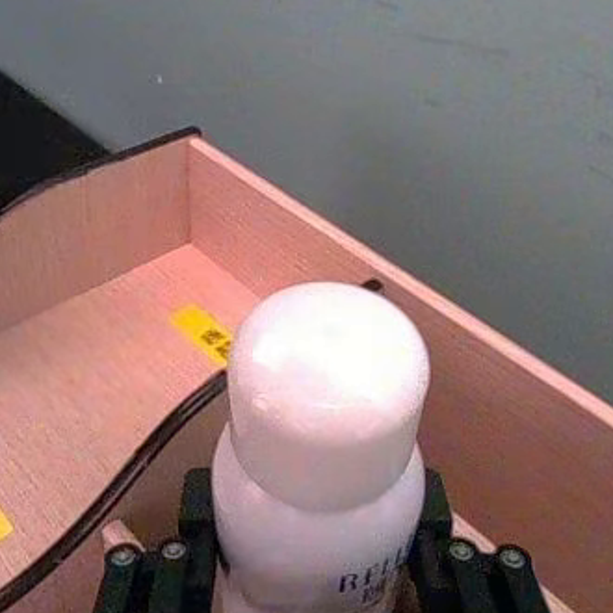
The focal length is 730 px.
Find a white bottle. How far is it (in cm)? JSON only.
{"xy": [316, 465], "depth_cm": 11.8}
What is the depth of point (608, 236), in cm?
28.5
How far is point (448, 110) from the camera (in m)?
0.316
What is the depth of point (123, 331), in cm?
28.7
